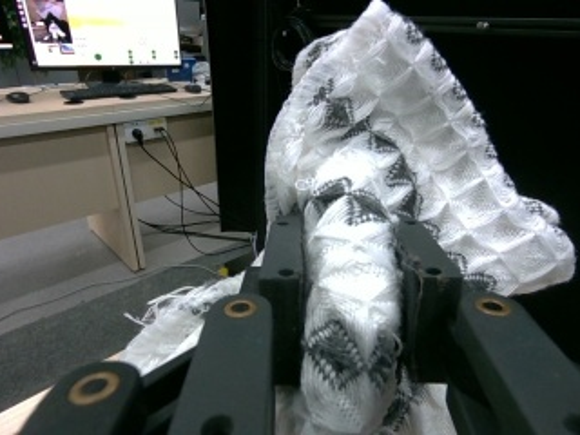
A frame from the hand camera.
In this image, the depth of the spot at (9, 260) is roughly 188.8 centimetres.
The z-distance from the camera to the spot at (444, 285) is 7.5 centimetres.
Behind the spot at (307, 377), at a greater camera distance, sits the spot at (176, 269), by 174.9 centimetres.
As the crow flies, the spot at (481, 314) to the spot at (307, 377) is 3.4 centimetres.
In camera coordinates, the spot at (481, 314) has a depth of 6.7 centimetres.
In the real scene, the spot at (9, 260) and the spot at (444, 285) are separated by 225.8 centimetres, point to point.
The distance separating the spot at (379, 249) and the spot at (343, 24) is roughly 126.3 centimetres.
